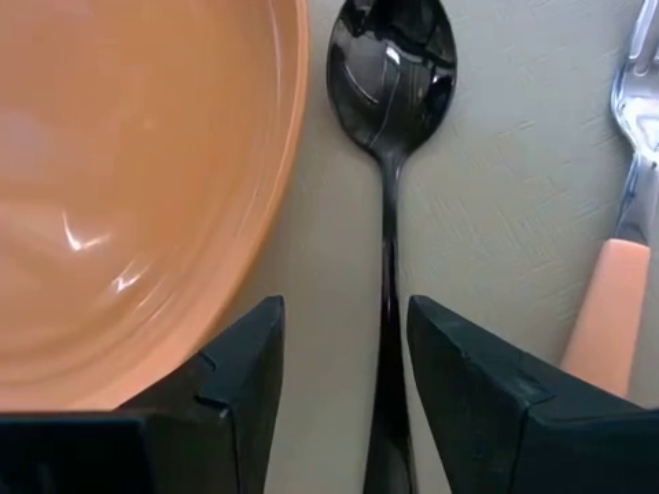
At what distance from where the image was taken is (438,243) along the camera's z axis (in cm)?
13.3

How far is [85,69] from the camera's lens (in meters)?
0.16

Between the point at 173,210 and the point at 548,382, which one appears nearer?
the point at 548,382

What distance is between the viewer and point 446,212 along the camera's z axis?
0.439 ft

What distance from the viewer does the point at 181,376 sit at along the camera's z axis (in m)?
0.06

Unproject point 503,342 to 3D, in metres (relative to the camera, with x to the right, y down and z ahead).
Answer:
(0.031, 0.017, 0.081)

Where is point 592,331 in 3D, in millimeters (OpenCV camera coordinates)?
(67, 22, 115)

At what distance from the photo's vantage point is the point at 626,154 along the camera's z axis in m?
0.13

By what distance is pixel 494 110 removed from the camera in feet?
0.44

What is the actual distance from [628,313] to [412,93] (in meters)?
0.08

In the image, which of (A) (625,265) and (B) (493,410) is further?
(A) (625,265)

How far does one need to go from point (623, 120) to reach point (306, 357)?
0.11m

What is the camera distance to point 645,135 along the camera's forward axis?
124 mm

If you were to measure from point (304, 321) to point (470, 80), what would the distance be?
0.09m

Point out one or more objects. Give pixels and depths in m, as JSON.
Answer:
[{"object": "spoon", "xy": [390, 83], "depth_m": 0.132}]

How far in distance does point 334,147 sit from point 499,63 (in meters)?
0.06

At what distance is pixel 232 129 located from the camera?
14.3 cm

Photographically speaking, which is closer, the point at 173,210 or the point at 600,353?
the point at 600,353
